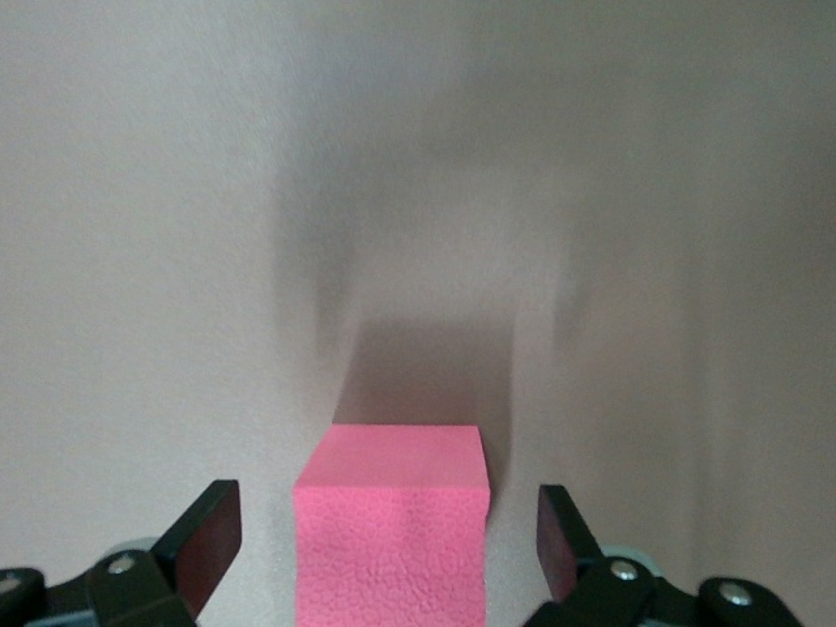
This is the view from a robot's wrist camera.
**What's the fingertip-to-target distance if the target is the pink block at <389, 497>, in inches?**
0.6 in

